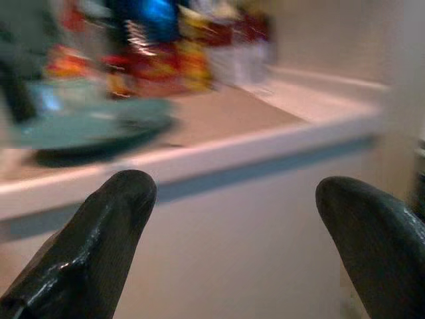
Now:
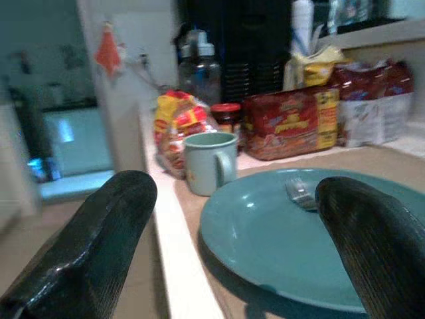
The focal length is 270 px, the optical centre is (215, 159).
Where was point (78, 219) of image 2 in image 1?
on the gripper
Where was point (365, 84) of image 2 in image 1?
[224, 35]
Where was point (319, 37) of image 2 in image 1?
out of view
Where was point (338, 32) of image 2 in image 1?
out of view
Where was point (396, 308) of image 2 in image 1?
on the gripper
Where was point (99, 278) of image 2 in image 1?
on the gripper
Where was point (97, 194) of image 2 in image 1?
on the gripper
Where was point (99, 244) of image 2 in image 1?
on the gripper
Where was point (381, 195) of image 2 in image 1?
on the gripper
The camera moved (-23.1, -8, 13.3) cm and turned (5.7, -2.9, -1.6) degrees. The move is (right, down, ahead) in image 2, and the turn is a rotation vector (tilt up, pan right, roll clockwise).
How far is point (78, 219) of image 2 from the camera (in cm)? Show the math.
In image 1: it moves with the camera, so can't triangulate
Estimated depth ~ 6.6 cm
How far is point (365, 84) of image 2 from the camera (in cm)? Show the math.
In image 1: (224, 35)
Lens distortion: small
With the camera's turn undone = (224, 35) rotated by (-5.7, 2.9, 1.6) degrees = (240, 66)
Parallax in x = 240 - 365 = -125 px
Pixels from centre = 240 - 215 = 25 px
Depth = (focal length * move right - pixels from centre * move ahead) / parallax = (270 * (-23.1) - 25 * 13.3) / (-125) = (-6237 - 332.5) / (-125) = -6569.5 / (-125) = 52.6 cm
